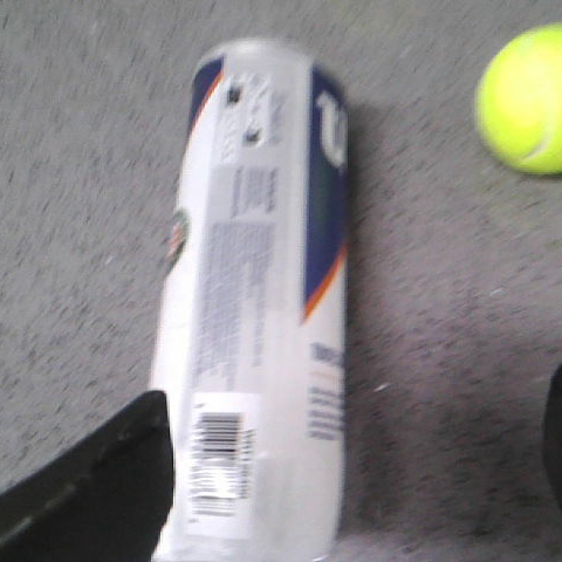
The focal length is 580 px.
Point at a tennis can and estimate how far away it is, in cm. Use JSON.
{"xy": [258, 306], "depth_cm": 21.1}
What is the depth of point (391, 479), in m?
0.249
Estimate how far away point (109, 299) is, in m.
0.298
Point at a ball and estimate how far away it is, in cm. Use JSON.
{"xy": [553, 98], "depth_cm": 24.5}
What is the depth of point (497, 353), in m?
0.264
